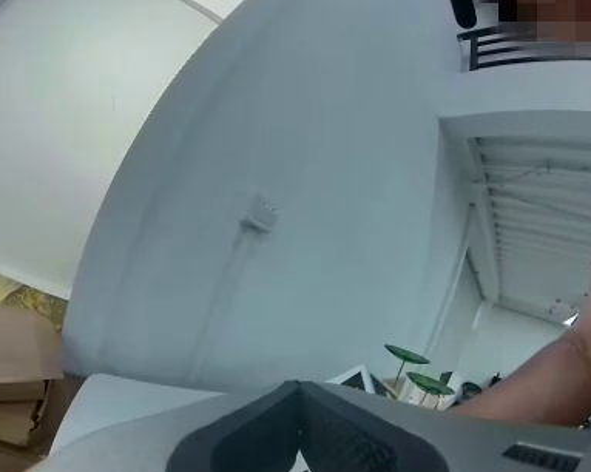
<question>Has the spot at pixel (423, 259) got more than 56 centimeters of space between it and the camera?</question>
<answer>Yes</answer>
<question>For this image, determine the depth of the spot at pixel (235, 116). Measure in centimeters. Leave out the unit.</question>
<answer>58.7</answer>
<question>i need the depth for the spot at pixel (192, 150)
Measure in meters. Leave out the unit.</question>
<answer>0.531</answer>
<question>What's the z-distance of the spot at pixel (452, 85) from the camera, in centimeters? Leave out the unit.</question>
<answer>129.6</answer>
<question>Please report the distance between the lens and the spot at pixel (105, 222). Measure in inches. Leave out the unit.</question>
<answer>16.5</answer>
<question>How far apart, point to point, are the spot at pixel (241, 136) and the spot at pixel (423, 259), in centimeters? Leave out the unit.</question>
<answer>132.5</answer>
